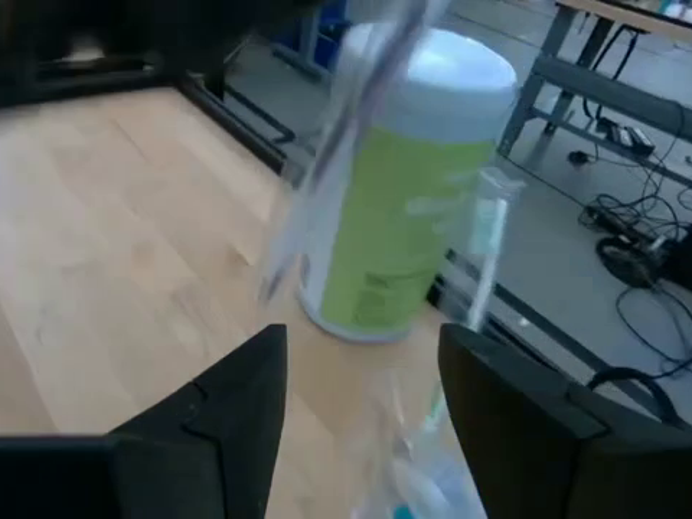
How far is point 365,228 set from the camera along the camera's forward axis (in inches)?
12.33

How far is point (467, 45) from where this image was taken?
0.978ft

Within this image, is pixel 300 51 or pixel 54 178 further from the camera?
pixel 300 51

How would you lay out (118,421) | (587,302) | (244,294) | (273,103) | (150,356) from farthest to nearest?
1. (273,103)
2. (587,302)
3. (244,294)
4. (150,356)
5. (118,421)

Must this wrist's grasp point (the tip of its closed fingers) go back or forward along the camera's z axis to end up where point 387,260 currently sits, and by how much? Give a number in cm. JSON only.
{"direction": "forward", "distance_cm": 21.8}

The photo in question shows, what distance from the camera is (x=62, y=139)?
0.513 metres

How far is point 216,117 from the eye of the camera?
60.5cm

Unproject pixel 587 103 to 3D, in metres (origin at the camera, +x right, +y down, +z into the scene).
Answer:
(1.310, -0.852, 2.604)

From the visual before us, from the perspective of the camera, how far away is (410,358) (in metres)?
0.375

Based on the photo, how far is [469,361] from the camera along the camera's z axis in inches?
3.53

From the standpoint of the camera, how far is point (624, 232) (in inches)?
86.62

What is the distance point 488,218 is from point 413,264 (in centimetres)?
8.9

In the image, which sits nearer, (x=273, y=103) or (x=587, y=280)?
(x=587, y=280)

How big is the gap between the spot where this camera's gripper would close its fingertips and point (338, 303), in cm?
25.2

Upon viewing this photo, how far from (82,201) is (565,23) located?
252.0cm

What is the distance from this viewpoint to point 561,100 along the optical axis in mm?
2665

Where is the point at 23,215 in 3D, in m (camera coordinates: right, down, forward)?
(-0.297, -0.041, 0.410)

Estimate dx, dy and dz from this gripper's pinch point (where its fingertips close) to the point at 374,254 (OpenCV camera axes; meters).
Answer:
(0.015, -0.022, 0.215)

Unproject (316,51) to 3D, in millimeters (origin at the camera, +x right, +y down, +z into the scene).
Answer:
(-196, -1358, 3027)

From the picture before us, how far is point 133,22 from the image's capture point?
4.60 inches

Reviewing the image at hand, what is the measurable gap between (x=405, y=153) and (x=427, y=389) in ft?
0.594

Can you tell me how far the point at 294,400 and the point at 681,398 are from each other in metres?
1.678

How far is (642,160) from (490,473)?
2719mm

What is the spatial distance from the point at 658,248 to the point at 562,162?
861 millimetres

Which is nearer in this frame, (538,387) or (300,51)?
(538,387)

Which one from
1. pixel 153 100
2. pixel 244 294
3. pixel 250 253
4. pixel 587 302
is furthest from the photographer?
pixel 587 302

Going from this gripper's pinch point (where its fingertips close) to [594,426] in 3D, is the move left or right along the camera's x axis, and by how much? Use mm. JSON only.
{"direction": "right", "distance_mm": 28}
